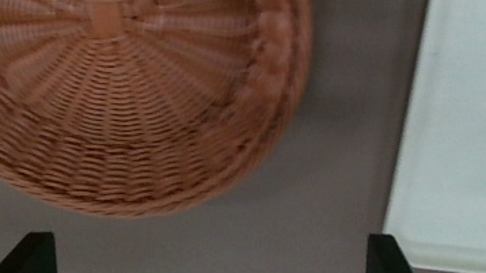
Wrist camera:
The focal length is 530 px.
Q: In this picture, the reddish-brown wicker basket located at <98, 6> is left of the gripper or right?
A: left
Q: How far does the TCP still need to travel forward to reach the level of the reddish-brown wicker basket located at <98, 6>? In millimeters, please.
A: approx. 239 millimeters
